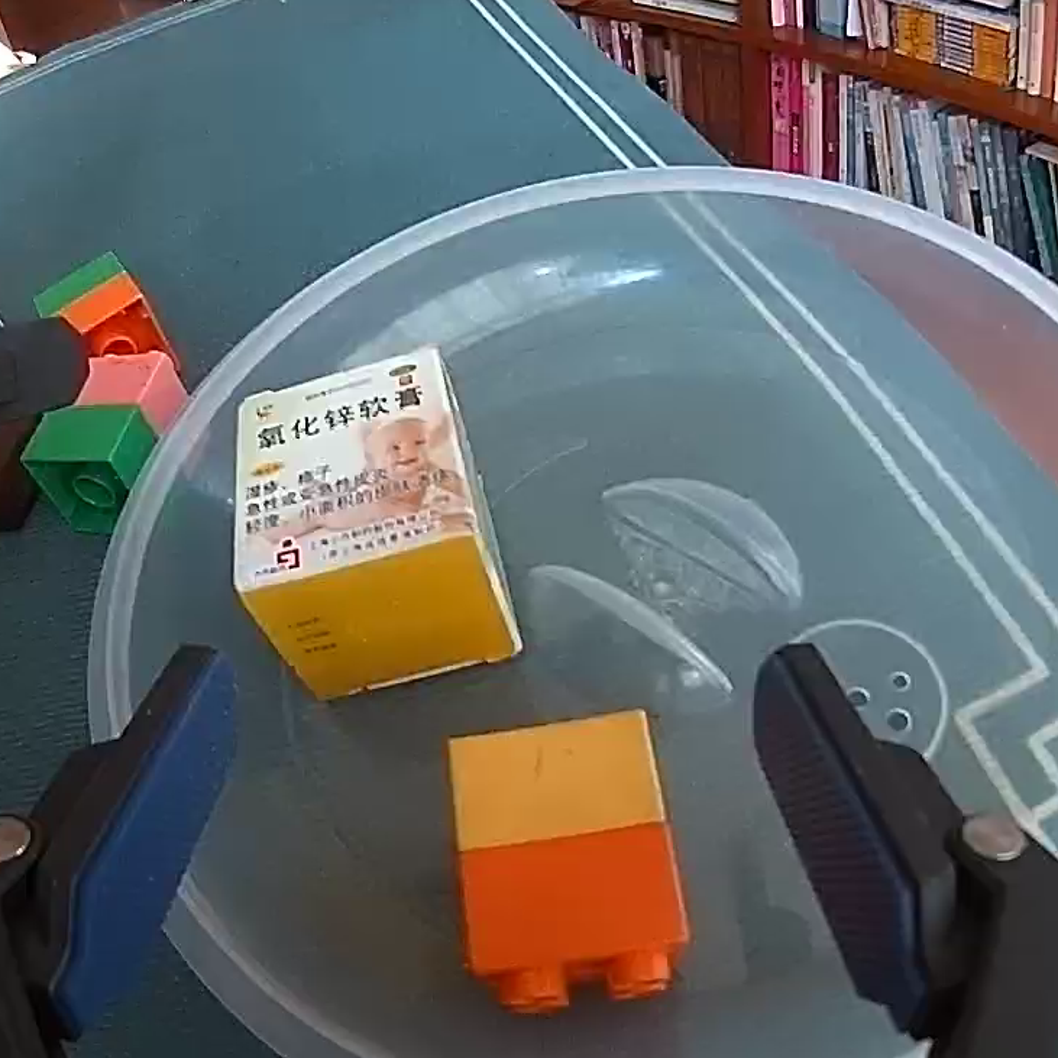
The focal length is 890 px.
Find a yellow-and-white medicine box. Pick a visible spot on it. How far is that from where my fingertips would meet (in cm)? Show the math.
Where the fingertips would meet: pixel (500, 674), depth ≈ 12.9 cm
Yellow-and-white medicine box: pixel (365, 526), depth ≈ 15.2 cm
Forward = object depth - fingertip depth = 15.2 - 12.9 = 2.3 cm
Right of the fingertips ≈ -2.3 cm
Down from the fingertips ≈ -2.0 cm
Distance = sqrt(forward^2 + right^2 + down^2) = sqrt(2.3^2 + (-2.3)^2 + (-2.0)^2) = 3.8 cm
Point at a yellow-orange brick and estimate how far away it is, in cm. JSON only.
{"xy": [562, 858], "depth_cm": 11.7}
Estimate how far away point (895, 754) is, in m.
0.084
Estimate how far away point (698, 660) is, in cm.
17.0
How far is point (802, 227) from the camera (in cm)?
22.0
